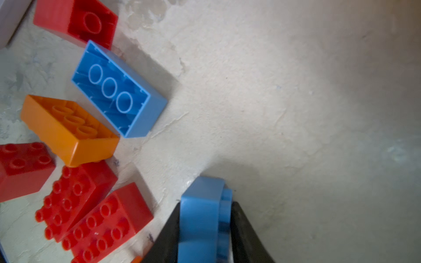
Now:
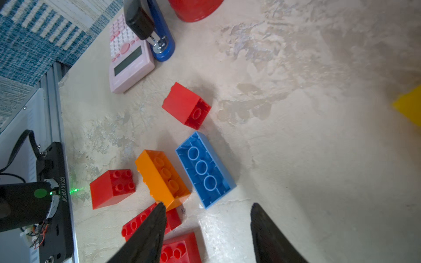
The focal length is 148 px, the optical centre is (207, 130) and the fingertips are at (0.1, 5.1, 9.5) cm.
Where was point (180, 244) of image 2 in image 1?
[109, 198]
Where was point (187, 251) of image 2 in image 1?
[122, 203]
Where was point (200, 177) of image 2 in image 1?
[111, 101]
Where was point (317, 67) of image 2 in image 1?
out of view
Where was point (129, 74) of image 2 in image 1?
out of view
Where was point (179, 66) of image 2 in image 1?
out of view
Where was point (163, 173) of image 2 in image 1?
[67, 120]
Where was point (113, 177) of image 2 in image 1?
[4, 153]
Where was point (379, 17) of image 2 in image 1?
out of view
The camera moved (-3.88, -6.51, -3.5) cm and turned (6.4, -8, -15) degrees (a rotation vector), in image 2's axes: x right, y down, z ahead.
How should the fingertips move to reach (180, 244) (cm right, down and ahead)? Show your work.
Match in image 1: (109, 198)
Lens distortion: small
With the camera's turn undone = (109, 198) rotated by (-6.4, 8, 15) degrees = (117, 187)
Shift in x = 117 - 180 = -63 px
Pixels from centre = 117 - 207 = -90 px
Depth = (focal length * move right - pixels from centre * move ahead) / shift = (148 * (-3.88) - (-90) * (-3.5)) / (-63) = (-574.24 - 315) / (-63) = -889.24 / (-63) = 14.1 cm
Right of the camera ≈ -2.7 cm
Down from the camera ≈ 10.2 cm
From the fingertips = (right, down, depth) - fingertips = (-2.7, 10.2, 14.1) - (0.1, 5.1, 9.5) = (-2.8, 5.1, 4.6) cm
Between the fingers? no
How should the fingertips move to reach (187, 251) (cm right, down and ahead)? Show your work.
Match in image 1: (122, 203)
Lens distortion: small
With the camera's turn undone = (122, 203) rotated by (-6.4, 8, 15) degrees = (127, 196)
Shift in x = 127 - 187 = -60 px
Pixels from centre = 127 - 207 = -80 px
Depth = (focal length * move right - pixels from centre * move ahead) / shift = (148 * (-3.88) - (-80) * (-3.5)) / (-60) = (-574.24 - 280) / (-60) = -854.24 / (-60) = 14.2 cm
Right of the camera ≈ -1.9 cm
Down from the camera ≈ 10.8 cm
From the fingertips = (right, down, depth) - fingertips = (-1.9, 10.8, 14.2) - (0.1, 5.1, 9.5) = (-2.0, 5.7, 4.7) cm
Between the fingers? no
